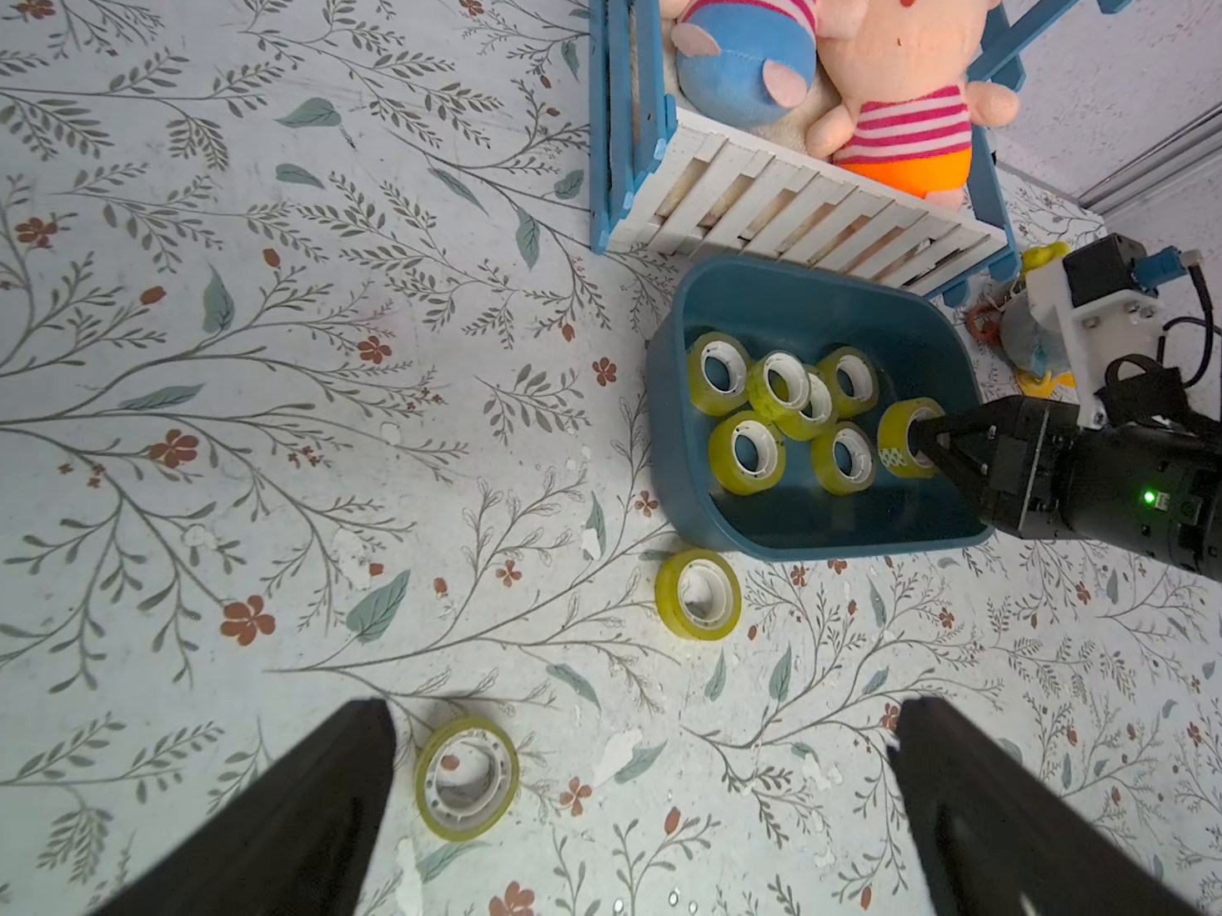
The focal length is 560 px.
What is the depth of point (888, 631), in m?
0.386
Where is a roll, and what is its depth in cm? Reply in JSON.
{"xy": [468, 777], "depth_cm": 25.2}
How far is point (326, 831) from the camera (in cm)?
7.5
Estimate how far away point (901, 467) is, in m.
0.404
